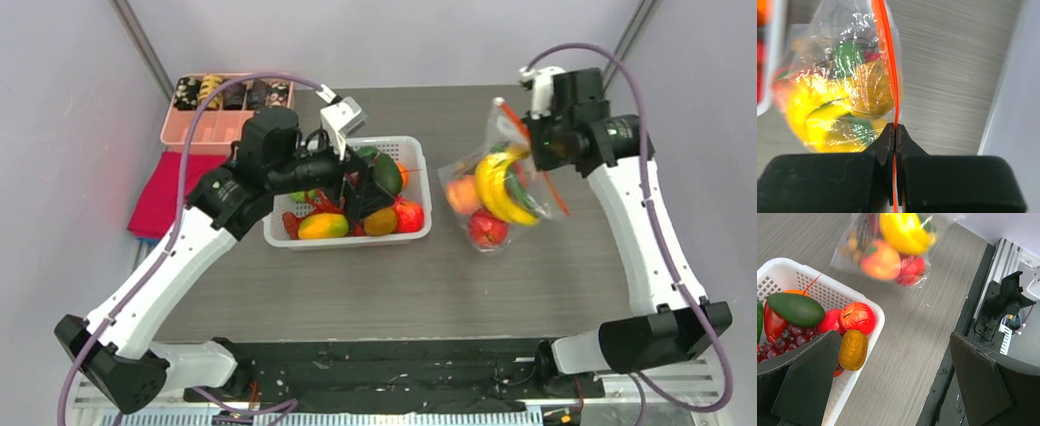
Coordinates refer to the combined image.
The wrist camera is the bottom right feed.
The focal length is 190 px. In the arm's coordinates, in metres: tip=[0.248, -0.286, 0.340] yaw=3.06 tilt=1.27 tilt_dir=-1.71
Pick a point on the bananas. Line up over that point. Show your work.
Bananas: at (900, 226)
Where the gripper would land: (869, 370)
Offset right in the picture ~ 0.026 m
Offset up in the picture ~ 0.212 m
Picture right, in the arm's axes = (cos(yaw), sin(yaw)) = (cos(3.06), sin(3.06)) = (-0.997, 0.082)
Picture up, in the arm's axes = (-sin(yaw), cos(yaw)) = (-0.082, -0.997)
Move = offset right * picture right + offset up * picture up = 0.026 * (-0.997, 0.082) + 0.212 * (-0.082, -0.997) = (-0.043, -0.209) m
Target = tip + move = (0.248, -0.286) + (-0.043, -0.209) = (0.205, -0.495) m
Length of the move = sqrt((-0.043)**2 + (-0.209)**2) = 0.213 m
Lined up before the move (within 0.02 m)? 0.213 >= 0.02, so no
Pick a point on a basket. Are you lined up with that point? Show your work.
Basket: at (875, 311)
Where the gripper would land: (869, 370)
Offset right in the picture ~ -0.001 m
Offset up in the picture ~ 0.105 m
Picture right, in the arm's axes = (cos(yaw), sin(yaw)) = (cos(3.06), sin(3.06)) = (-0.997, 0.082)
Picture up, in the arm's axes = (-sin(yaw), cos(yaw)) = (-0.082, -0.997)
Move = offset right * picture right + offset up * picture up = -0.001 * (-0.997, 0.082) + 0.105 * (-0.082, -0.997) = (-0.008, -0.105) m
Target = tip + move = (0.248, -0.286) + (-0.008, -0.105) = (0.240, -0.391) m
Length of the move = sqrt((-0.008)**2 + (-0.105)**2) = 0.105 m
Lined up (within 0.02 m)? 0.105 >= 0.02, so no
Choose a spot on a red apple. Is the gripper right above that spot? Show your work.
Red apple: at (858, 318)
Where the gripper would land: (869, 370)
Offset right in the picture ~ -0.033 m
Offset up in the picture ~ 0.079 m
Picture right, in the arm's axes = (cos(yaw), sin(yaw)) = (cos(3.06), sin(3.06)) = (-0.997, 0.082)
Picture up, in the arm's axes = (-sin(yaw), cos(yaw)) = (-0.082, -0.997)
Move = offset right * picture right + offset up * picture up = -0.033 * (-0.997, 0.082) + 0.079 * (-0.082, -0.997) = (0.026, -0.081) m
Target = tip + move = (0.248, -0.286) + (0.026, -0.081) = (0.274, -0.367) m
Length of the move = sqrt(0.026**2 + (-0.081)**2) = 0.085 m
Lined up (within 0.02 m)? 0.085 >= 0.02, so no
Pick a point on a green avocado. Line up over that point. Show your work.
Green avocado: at (796, 309)
Where the gripper would land: (869, 370)
Offset right in the picture ~ -0.144 m
Offset up in the picture ~ 0.090 m
Picture right, in the arm's axes = (cos(yaw), sin(yaw)) = (cos(3.06), sin(3.06)) = (-0.997, 0.082)
Picture up, in the arm's axes = (-sin(yaw), cos(yaw)) = (-0.082, -0.997)
Move = offset right * picture right + offset up * picture up = -0.144 * (-0.997, 0.082) + 0.090 * (-0.082, -0.997) = (0.136, -0.102) m
Target = tip + move = (0.248, -0.286) + (0.136, -0.102) = (0.384, -0.388) m
Length of the move = sqrt(0.136**2 + (-0.102)**2) = 0.170 m
Lined up before the move (within 0.02 m)? 0.170 >= 0.02, so no
